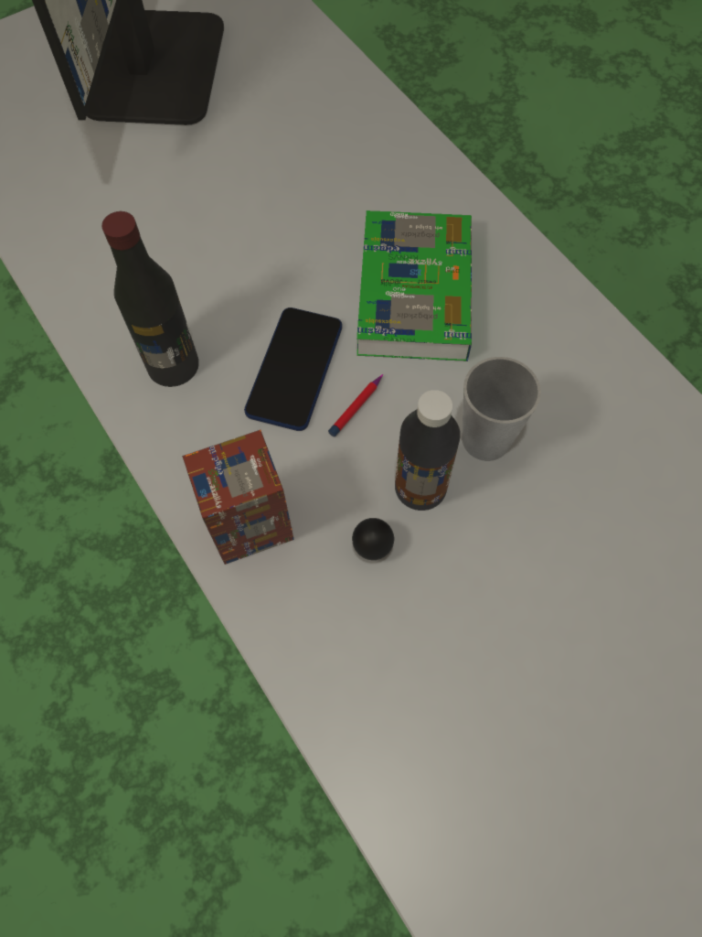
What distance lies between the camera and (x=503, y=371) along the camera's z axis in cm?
80.9

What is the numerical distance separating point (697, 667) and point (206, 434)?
55.7 centimetres

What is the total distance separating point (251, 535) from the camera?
0.78m

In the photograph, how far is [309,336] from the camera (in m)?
0.93

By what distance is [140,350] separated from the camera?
0.85 m

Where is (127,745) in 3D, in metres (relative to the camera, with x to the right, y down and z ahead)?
(-0.383, 0.474, 1.367)

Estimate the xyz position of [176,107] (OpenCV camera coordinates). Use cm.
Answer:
(-23.6, -48.9, 108.2)

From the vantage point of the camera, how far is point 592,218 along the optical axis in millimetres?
1851

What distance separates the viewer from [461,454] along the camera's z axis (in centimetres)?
86.9

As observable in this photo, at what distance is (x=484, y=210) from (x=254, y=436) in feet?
1.59

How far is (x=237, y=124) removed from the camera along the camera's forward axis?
3.548 feet

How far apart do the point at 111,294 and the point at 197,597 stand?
0.68 meters

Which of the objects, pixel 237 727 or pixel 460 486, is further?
pixel 237 727

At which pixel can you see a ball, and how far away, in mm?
(373, 539), 784 mm

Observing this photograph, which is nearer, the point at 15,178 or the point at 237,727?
the point at 15,178

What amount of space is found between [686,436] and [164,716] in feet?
3.21

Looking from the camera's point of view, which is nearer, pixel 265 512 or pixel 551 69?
pixel 265 512

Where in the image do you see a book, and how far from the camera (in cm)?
[416, 286], 92.3 cm

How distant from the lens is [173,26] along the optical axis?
45.36 inches
